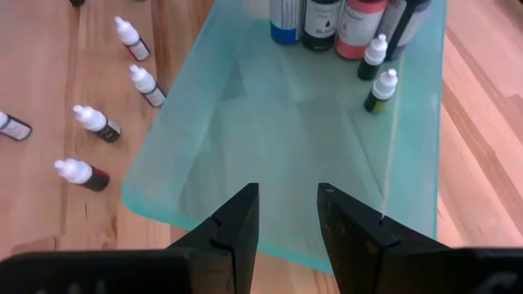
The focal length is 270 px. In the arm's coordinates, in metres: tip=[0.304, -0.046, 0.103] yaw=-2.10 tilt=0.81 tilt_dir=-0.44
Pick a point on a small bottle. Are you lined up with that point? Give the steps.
Small bottle: pixel (90, 117)
Where the gripper would land if lowered straight down: (292, 234)
Error right in the image ≈ -0.165 m
Error up in the image ≈ 0.089 m
Image right, in the arm's axes = (cos(yaw), sin(yaw)) = (cos(-2.10), sin(-2.10)) = (-0.505, -0.863)
Image up, in the arm's axes = (-sin(yaw), cos(yaw)) = (0.863, -0.505)
Move = error right · image right + error up · image up = -0.165 · (-0.505, -0.863) + 0.089 · (0.863, -0.505) = (0.160, 0.097) m
New position = tip + move = (0.304, -0.046) + (0.160, 0.097) = (0.464, 0.051) m
Distance to move = √(0.160² + 0.097²) = 0.187 m
Lined up (within 0.02 m)? 0.187 ≥ 0.02, so no
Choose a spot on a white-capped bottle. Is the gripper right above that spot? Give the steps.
White-capped bottle: pixel (145, 84)
Where the gripper would land if lowered straight down: (292, 234)
Error right in the image ≈ -0.126 m
Error up in the image ≈ 0.124 m
Image right, in the arm's axes = (cos(yaw), sin(yaw)) = (cos(-2.10), sin(-2.10)) = (-0.505, -0.863)
Image up, in the arm's axes = (-sin(yaw), cos(yaw)) = (0.863, -0.505)
Move = error right · image right + error up · image up = -0.126 · (-0.505, -0.863) + 0.124 · (0.863, -0.505) = (0.171, 0.046) m
New position = tip + move = (0.304, -0.046) + (0.171, 0.046) = (0.475, 0.000) m
Distance to move = √(0.171² + 0.046²) = 0.177 m
Lined up (within 0.02 m)? 0.177 ≥ 0.02, so no
